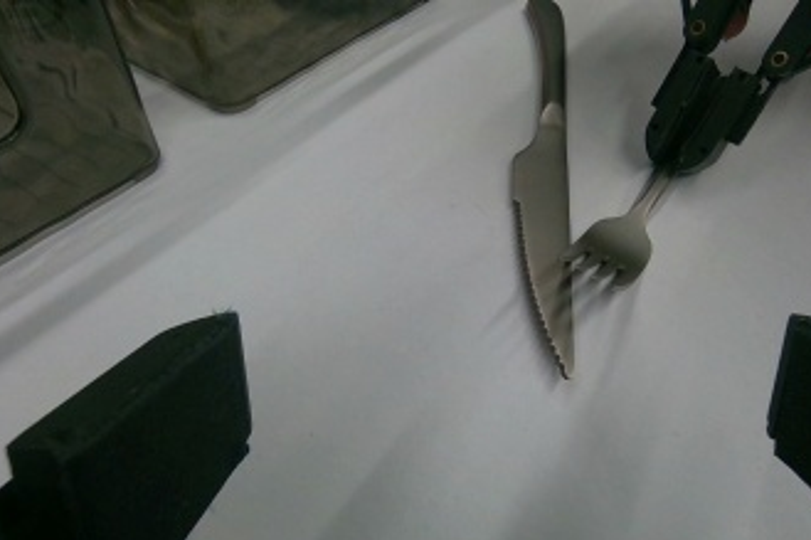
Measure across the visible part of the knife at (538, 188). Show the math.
True size ≈ 2.1 cm
Edge pixels: (513, 189), (567, 188)
Size in the image = √((567 − 513)² + (189 − 188)²) = 54 px
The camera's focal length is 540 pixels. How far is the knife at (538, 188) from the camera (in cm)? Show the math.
Depth = focal length × true size / size in the image = 540 × 2.1 / 54 = 21.0 cm
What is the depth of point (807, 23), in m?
0.18
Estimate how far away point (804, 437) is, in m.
0.07
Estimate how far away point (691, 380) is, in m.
0.16
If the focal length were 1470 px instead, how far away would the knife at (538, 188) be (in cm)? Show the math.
Depth = focal length × true size / size in the image = 1470 × 2.1 / 54 = 57.2 cm
